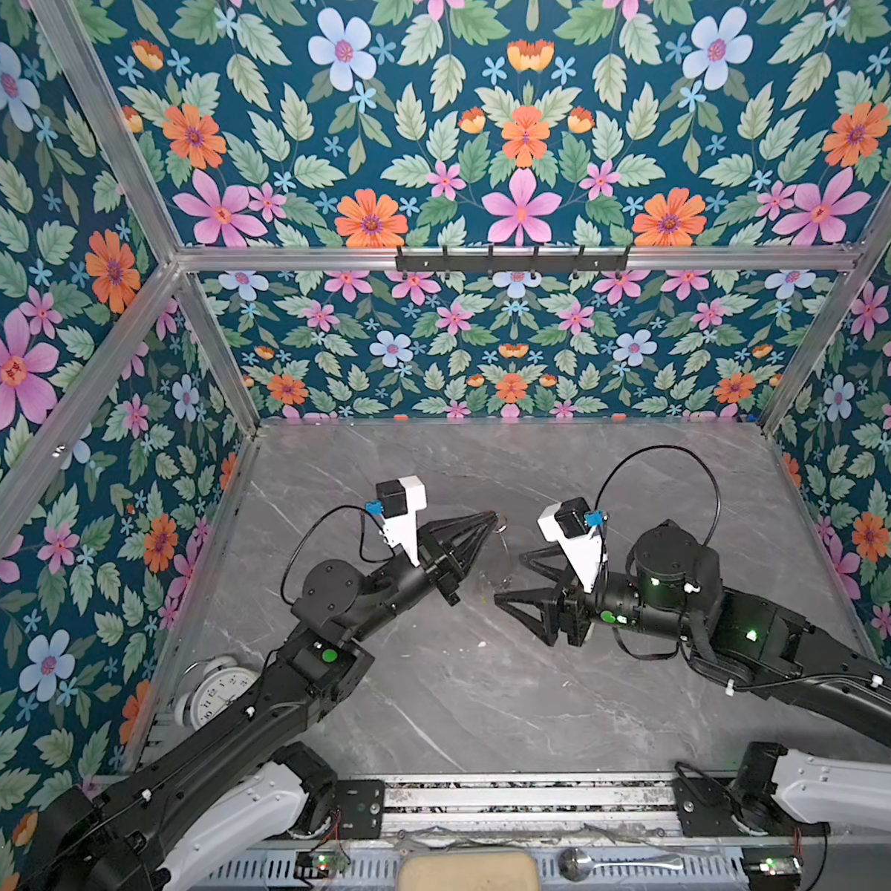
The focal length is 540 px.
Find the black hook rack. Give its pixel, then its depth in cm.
(537, 262), 94.0 cm
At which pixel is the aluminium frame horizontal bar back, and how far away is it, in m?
(188, 261), 0.945 m
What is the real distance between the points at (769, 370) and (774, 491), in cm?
26.3
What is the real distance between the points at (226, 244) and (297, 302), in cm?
14.9
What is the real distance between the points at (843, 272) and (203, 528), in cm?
129.9
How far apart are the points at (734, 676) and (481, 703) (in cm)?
47.4
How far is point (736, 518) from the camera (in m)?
1.071
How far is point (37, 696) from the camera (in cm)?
69.6
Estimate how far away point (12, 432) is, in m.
0.657
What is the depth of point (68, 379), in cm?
73.9
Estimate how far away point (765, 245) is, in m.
0.947
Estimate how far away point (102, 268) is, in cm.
80.7
